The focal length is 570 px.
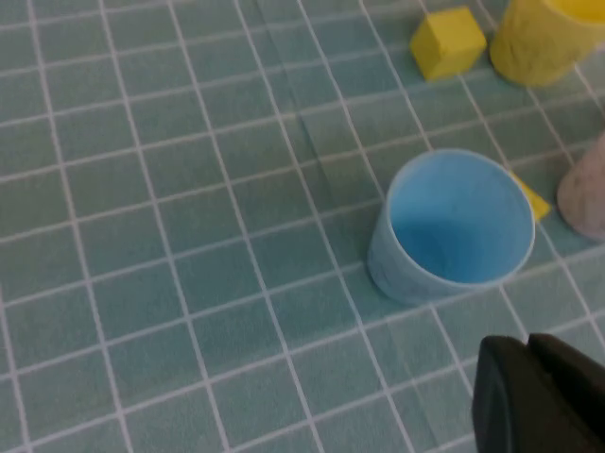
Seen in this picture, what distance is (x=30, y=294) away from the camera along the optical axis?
333 millimetres

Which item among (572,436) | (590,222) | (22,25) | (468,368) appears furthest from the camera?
(22,25)

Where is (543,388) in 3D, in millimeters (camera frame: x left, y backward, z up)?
(-38, -92, -25)

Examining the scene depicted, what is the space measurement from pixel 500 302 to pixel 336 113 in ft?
0.555

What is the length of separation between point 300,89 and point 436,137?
10.3 cm

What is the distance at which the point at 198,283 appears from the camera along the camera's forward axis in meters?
0.347

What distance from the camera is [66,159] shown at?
370 mm

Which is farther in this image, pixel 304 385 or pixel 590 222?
pixel 590 222

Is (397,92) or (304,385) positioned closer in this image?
(304,385)

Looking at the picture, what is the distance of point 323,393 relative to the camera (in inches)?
13.01

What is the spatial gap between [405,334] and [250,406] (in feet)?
0.331

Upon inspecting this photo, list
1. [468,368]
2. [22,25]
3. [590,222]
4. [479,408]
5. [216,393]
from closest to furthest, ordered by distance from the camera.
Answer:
[479,408]
[216,393]
[468,368]
[590,222]
[22,25]

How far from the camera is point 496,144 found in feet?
1.354

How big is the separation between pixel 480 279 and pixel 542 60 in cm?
18.0

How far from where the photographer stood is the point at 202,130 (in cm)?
39.0

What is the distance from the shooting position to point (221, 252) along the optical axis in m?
0.356

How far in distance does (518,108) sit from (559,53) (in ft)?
0.163

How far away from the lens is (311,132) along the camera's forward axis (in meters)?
0.399

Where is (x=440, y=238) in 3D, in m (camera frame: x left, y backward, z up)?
(-0.086, -0.362, -0.003)

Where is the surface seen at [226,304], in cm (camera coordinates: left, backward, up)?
(4.6, -34.4, -4.3)

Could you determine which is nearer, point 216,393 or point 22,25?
point 216,393

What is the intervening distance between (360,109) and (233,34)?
112mm

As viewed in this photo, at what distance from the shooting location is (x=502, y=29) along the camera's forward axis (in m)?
0.417
